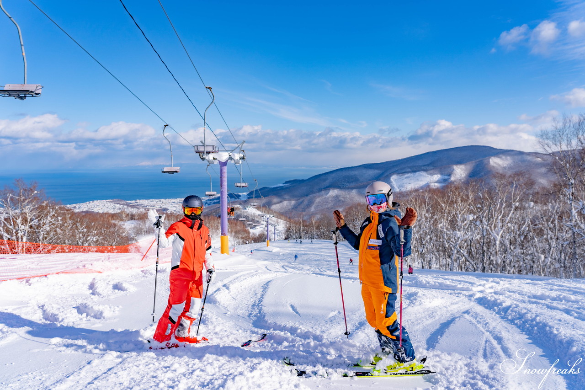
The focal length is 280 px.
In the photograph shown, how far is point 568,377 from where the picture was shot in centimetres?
297

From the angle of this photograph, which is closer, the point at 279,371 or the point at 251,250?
the point at 279,371

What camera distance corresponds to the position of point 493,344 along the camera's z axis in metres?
3.71

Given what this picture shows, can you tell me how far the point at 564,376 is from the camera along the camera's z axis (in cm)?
300

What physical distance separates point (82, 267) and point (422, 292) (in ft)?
32.9

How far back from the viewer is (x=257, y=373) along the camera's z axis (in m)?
3.01

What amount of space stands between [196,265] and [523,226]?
3217 centimetres

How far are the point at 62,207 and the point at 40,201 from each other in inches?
357

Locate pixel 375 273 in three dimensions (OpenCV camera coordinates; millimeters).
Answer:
(1013, 960, 3418)

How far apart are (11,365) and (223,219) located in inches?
445

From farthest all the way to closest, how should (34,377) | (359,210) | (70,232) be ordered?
(359,210) > (70,232) > (34,377)

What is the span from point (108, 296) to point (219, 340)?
12.5 feet

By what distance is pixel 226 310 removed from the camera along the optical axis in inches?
225

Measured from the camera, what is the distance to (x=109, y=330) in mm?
4457

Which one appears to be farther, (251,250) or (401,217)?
(251,250)

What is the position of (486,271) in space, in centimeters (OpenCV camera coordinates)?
(1816, 719, 2620)

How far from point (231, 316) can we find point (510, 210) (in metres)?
29.9

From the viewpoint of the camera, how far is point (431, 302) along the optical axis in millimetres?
5496

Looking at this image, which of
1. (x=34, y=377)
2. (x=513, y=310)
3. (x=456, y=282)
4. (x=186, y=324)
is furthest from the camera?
(x=456, y=282)

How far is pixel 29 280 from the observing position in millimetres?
6984

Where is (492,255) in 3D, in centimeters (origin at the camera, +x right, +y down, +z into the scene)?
(1836, 553, 2566)

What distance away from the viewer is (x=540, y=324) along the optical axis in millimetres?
4094

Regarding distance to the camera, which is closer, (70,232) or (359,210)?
(70,232)
